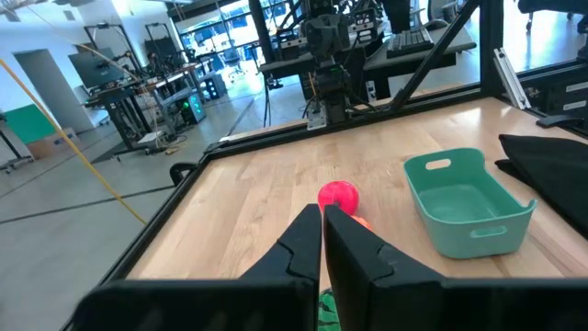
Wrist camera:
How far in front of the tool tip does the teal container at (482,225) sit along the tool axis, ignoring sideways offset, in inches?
6.2 inches.

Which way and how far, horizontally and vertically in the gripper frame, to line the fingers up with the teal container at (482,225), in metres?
Right 0.173 metres / down 0.097 metres.

